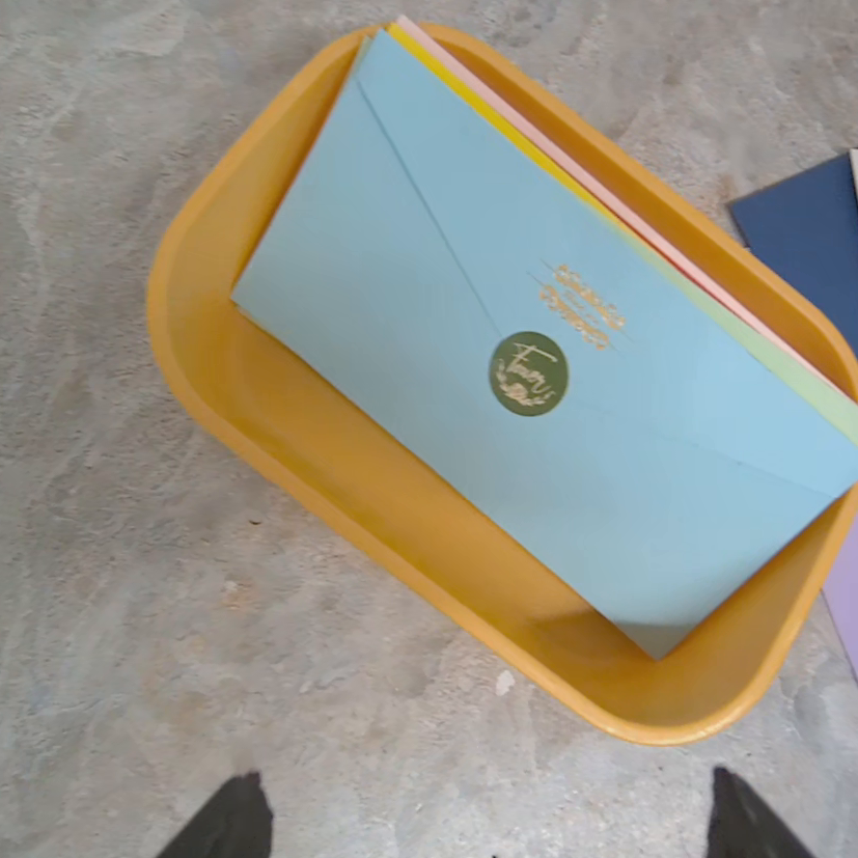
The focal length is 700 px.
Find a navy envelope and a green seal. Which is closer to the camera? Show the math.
Navy envelope: at (798, 222), depth ≈ 33.7 cm
Green seal: at (528, 360), depth ≈ 25.5 cm
Depths: 25.5 < 33.7
Closer to the camera: green seal
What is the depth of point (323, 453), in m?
0.282
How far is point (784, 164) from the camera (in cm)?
34.1
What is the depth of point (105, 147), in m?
0.285
